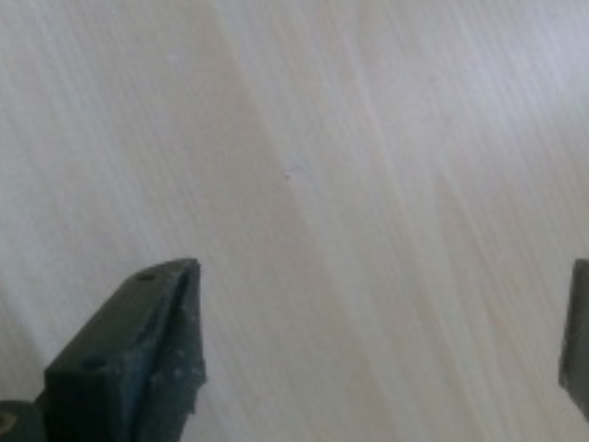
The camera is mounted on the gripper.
What is the distance between the camera and pixel (73, 296)? Tell me briefly.
Pixel (73, 296) sits about 13.9 cm away.
hey which is further back, pixel (326, 318) or pixel (173, 385)
Tell me briefly.
Pixel (326, 318) is deeper.
Pick the farther one: pixel (457, 148) or pixel (245, 148). Tell me briefly.
The more distant is pixel (457, 148).
Which has the larger depth value, pixel (151, 137) or pixel (123, 304)? Tell me briefly.
I think pixel (151, 137).
how far away is pixel (457, 148) from pixel (245, 148)
Tell me briefly.
The distance is about 9.5 cm.
how far is it pixel (151, 137) to pixel (173, 385)
Tell me briefly.
Best guess: 8.7 cm.
